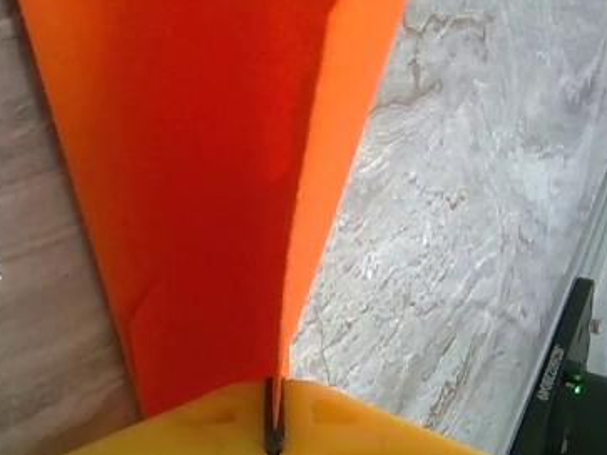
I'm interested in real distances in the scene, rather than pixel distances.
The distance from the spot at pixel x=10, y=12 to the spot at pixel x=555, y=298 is 36.7 cm.
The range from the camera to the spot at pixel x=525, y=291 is 30.6 cm.
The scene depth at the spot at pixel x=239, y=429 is 7.6 cm.
